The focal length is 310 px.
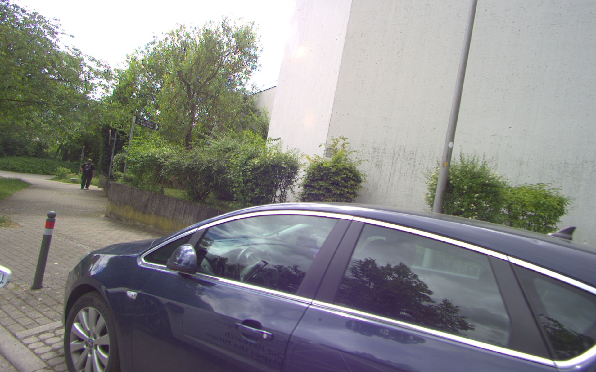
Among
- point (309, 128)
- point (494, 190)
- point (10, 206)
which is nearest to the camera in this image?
point (494, 190)

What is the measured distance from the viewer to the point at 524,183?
5505mm

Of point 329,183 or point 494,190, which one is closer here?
point 494,190

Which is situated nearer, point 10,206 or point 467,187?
point 467,187

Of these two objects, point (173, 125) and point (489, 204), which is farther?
point (173, 125)

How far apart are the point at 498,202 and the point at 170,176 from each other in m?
7.11

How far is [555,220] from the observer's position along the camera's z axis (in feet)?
14.6

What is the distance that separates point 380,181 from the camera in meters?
6.54

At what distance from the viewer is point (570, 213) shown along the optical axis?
15.1ft

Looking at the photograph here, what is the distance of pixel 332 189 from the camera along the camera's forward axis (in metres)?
5.81

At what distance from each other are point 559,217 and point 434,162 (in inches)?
86.0

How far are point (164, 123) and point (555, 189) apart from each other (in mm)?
11111

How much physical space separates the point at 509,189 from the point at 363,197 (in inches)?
105

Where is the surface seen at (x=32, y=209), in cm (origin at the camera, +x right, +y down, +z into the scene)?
(-749, 40, 861)

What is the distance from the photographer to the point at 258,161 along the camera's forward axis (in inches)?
247

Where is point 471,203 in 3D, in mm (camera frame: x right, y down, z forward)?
(2489, 122, 4443)

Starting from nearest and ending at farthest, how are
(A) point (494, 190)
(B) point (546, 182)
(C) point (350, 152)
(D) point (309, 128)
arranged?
(A) point (494, 190) < (B) point (546, 182) < (C) point (350, 152) < (D) point (309, 128)

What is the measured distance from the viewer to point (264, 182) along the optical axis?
246 inches

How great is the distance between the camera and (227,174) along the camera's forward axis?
7.15 m

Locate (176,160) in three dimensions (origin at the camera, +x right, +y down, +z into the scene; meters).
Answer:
(-3.11, -0.84, 7.78)

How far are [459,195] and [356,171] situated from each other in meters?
1.91

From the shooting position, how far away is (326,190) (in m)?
5.90

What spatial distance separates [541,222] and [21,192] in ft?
55.5
